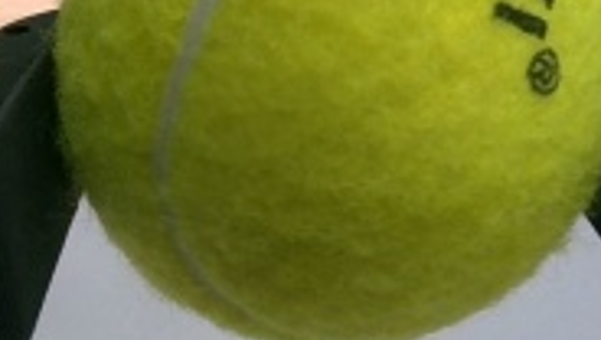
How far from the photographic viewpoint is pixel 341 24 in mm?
67

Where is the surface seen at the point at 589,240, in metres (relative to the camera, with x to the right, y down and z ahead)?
(0.131, 0.031, 0.328)

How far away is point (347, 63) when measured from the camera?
0.068 meters

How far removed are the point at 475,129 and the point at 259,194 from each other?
0.023 metres

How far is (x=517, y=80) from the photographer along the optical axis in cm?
7.1

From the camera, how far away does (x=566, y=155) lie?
0.077m

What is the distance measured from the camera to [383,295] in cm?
7.8

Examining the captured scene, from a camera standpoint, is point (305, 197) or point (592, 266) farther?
point (592, 266)

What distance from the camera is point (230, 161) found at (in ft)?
0.239

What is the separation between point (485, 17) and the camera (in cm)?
6.9

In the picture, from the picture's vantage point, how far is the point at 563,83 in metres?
0.074

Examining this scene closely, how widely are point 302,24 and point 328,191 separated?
17 mm

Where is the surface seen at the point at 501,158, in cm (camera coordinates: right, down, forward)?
(2.0, -0.1, 7.2)

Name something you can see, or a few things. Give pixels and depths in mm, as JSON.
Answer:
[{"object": "tennis ball", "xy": [338, 63], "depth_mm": 68}]

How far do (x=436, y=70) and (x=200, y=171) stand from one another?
0.086ft

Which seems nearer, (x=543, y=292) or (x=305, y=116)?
(x=305, y=116)

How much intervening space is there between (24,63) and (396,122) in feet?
0.163
